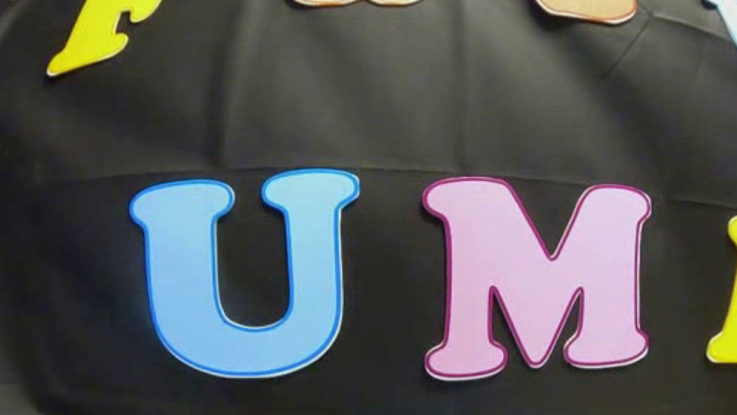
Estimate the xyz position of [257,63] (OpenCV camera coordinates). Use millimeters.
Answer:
(-172, -263, 674)

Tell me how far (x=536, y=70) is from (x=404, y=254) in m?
0.39

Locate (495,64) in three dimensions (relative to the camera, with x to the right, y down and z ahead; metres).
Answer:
(0.184, -0.258, 0.656)

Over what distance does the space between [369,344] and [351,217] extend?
0.20 m

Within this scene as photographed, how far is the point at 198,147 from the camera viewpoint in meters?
0.64

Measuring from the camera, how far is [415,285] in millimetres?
592

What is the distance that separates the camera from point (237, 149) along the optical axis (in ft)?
2.08

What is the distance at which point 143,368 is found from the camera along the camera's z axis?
59.7cm

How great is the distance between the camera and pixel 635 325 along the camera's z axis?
0.57m

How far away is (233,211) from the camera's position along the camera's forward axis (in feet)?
2.01

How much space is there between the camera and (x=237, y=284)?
59.7 cm

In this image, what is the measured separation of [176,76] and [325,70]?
0.805ft

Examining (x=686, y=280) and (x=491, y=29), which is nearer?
(x=686, y=280)

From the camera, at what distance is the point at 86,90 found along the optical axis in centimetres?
69.1

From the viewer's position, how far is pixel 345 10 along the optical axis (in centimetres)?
69.7

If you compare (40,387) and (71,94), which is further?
(71,94)

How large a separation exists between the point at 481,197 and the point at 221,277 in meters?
0.37

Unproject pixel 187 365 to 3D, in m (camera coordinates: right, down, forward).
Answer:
(-0.272, 0.248, 0.596)

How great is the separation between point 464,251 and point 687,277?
14.43 inches

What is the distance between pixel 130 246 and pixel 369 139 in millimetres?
385
